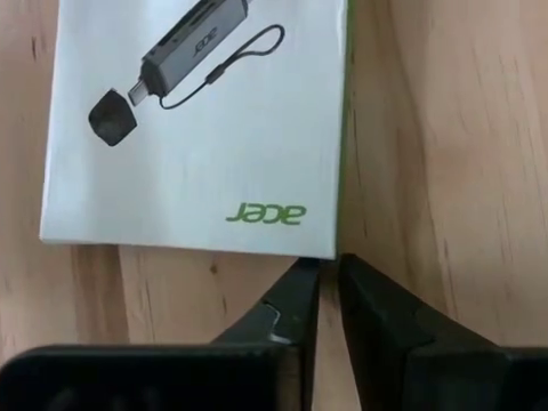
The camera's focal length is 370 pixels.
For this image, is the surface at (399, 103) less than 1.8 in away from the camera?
No
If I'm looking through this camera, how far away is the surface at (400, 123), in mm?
107 mm, roughly.
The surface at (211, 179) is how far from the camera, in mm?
Roughly 99 mm from the viewpoint.
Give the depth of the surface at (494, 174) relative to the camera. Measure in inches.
Around 4.0 in.
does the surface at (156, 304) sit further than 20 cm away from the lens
No
